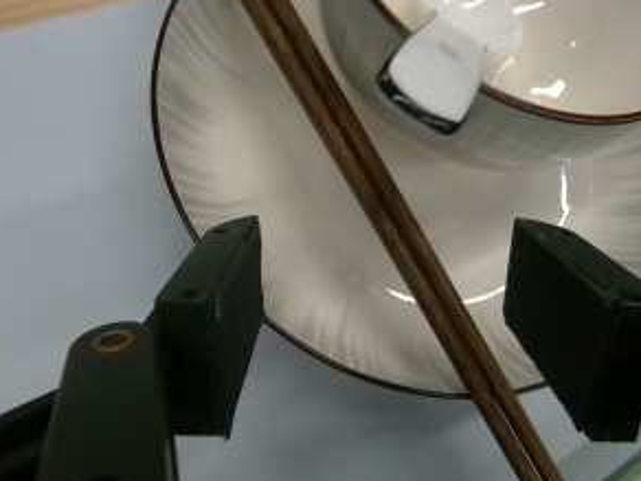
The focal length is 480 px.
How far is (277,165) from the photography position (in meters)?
0.163

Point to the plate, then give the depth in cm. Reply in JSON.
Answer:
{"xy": [235, 137], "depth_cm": 16.1}

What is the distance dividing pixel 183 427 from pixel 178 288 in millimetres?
22

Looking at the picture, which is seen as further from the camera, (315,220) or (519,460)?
(315,220)

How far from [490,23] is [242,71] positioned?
97mm

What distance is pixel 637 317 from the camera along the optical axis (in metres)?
0.067

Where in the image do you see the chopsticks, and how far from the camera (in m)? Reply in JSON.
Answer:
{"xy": [400, 231], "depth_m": 0.122}

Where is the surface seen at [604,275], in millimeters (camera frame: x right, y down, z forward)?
(46, 6, 75)

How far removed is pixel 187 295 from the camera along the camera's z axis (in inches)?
2.90

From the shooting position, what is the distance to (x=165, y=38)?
0.466 feet

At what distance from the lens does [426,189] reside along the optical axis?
173 mm

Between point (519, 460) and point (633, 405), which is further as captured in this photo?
point (519, 460)

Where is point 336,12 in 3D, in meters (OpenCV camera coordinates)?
(0.004, -0.059, 0.123)

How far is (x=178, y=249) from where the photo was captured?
0.158m

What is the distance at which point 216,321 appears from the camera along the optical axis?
0.235ft

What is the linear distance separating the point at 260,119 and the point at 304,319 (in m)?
0.072

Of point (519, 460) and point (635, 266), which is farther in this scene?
point (635, 266)

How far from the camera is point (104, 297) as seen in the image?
150 mm

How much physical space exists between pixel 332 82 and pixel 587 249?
0.252 ft
